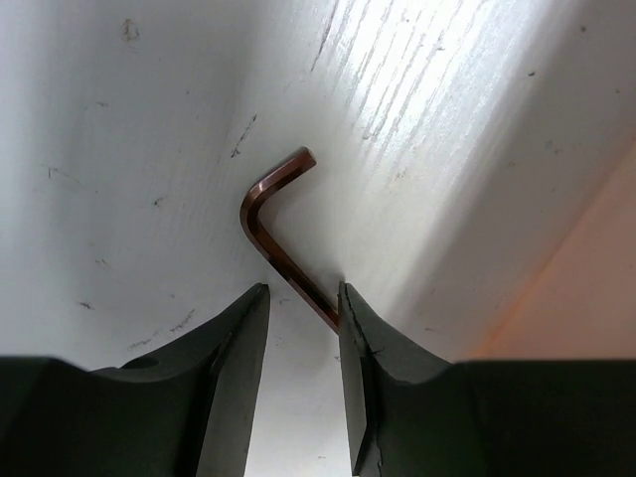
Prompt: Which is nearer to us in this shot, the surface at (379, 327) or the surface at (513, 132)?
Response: surface at (379, 327)

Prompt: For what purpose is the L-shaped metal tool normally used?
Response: Turning hexagonal socket screws

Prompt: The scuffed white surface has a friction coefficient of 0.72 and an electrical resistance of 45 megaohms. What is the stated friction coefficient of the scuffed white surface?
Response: It is 0.72.

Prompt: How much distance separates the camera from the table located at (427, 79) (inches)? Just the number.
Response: 4.5

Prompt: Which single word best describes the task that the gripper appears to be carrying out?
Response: Grasping

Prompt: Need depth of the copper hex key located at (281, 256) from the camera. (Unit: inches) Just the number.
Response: 5.5

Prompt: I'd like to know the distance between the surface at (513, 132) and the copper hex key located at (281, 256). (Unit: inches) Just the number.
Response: 3.4

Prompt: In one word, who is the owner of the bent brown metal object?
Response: Indeterminable

